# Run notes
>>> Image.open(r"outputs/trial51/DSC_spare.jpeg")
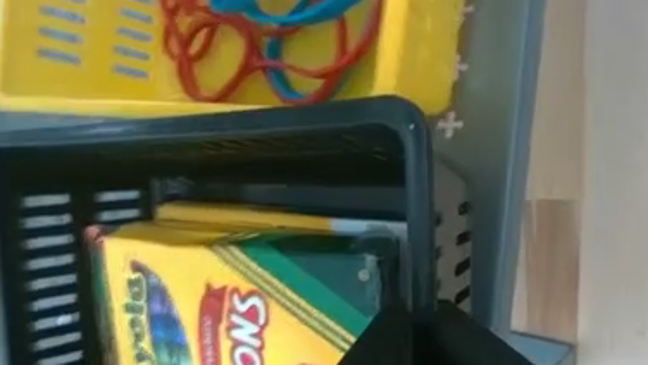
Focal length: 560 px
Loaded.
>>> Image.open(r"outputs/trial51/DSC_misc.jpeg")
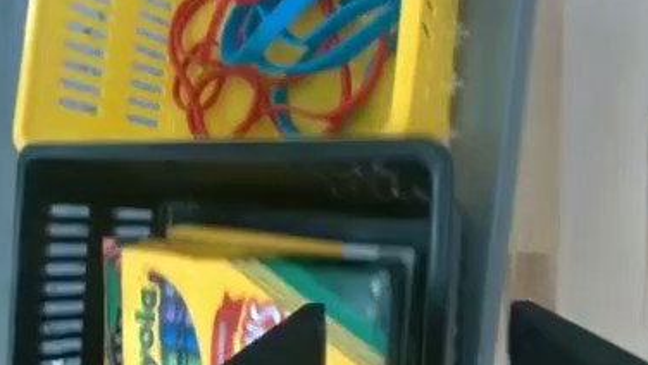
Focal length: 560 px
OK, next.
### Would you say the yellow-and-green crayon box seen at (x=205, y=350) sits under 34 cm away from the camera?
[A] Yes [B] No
A

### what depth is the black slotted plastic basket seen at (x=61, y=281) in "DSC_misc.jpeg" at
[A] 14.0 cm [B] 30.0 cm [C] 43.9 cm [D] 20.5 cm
D

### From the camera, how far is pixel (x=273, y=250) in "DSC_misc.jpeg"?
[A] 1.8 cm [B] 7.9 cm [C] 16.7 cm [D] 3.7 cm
C

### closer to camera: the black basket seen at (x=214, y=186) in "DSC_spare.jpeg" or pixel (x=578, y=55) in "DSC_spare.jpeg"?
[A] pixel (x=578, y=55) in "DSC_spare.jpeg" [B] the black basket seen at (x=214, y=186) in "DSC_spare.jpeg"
B

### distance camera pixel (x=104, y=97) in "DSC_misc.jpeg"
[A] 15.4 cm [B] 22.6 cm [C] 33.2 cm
B

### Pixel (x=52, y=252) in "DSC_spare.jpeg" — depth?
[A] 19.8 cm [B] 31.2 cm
A

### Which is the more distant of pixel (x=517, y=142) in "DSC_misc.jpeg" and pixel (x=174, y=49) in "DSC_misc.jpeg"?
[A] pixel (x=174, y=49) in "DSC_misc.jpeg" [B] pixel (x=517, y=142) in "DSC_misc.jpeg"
A

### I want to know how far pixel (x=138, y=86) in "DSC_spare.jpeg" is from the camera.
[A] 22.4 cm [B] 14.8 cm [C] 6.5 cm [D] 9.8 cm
A

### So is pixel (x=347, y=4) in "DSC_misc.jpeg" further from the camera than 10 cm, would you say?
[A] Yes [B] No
A

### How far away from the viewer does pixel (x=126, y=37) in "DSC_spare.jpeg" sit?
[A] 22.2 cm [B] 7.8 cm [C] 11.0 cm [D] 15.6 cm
A

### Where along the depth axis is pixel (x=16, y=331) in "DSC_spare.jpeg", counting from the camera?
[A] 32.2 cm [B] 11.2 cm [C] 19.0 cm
C

